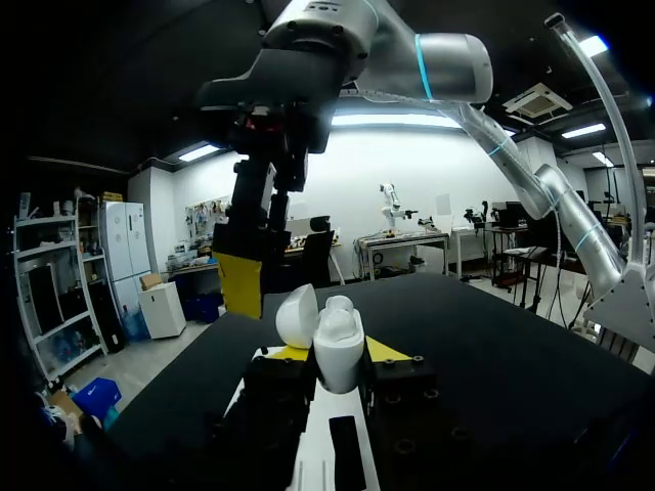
Relative to the camera, the point at (210, 176) sits at a depth of 2.93 meters.
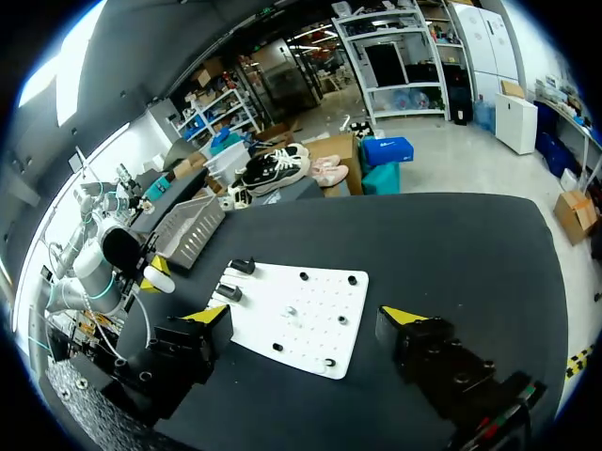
Relative to the camera, the point at (193, 100) sits at a depth of 2.87 meters.
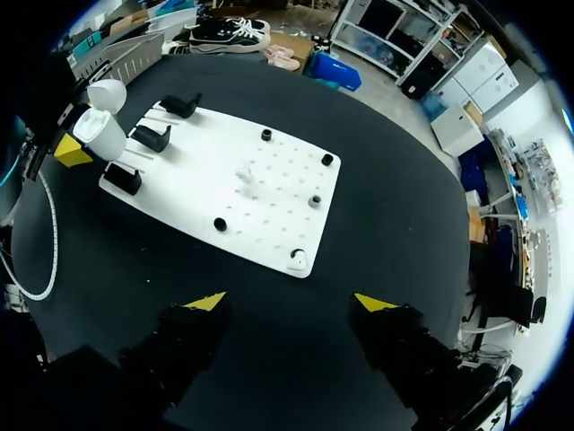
Relative to the camera, the point at (370, 373) sits at a depth of 0.18 meters.
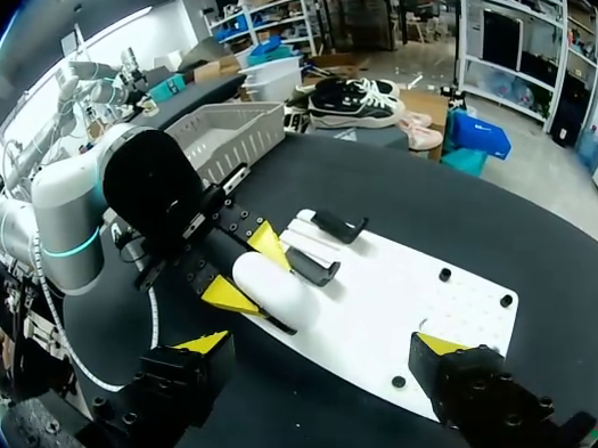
Relative to the camera, the point at (455, 172) sits at a depth of 0.32 meters.
